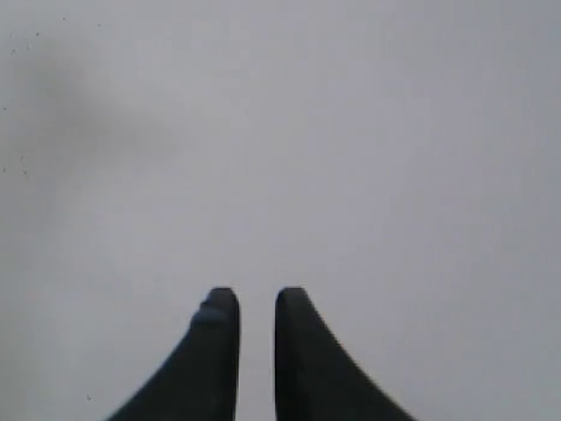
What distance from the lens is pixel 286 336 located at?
0.322 feet

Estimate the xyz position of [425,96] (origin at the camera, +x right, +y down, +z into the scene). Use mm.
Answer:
(117, -92, 478)

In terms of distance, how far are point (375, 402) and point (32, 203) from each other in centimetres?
53.3

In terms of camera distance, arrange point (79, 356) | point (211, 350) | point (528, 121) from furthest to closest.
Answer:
point (79, 356), point (528, 121), point (211, 350)

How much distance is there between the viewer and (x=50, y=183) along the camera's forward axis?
1.794 ft

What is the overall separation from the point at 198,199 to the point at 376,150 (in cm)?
16.2

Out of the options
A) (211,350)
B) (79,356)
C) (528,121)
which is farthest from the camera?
(79,356)

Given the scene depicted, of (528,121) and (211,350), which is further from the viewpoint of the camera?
(528,121)

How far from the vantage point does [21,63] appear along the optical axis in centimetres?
52.2

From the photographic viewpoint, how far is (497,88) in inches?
18.43

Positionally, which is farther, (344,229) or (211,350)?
(344,229)

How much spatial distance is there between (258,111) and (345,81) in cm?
7.8

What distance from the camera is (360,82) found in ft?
1.587

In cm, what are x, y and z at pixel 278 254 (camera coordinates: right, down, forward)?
(-0.2, 3.9, 53.4)

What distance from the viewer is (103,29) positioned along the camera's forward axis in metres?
0.504

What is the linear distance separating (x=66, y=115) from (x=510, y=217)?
39.1 cm

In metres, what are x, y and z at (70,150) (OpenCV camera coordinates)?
(-0.190, -0.054, 0.536)

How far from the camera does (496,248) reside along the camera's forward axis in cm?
50.3

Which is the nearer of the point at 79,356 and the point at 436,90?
the point at 436,90

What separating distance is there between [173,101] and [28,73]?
0.443ft

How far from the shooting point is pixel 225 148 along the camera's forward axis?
51.6cm

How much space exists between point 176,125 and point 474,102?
0.249m

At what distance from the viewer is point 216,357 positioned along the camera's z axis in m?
0.089
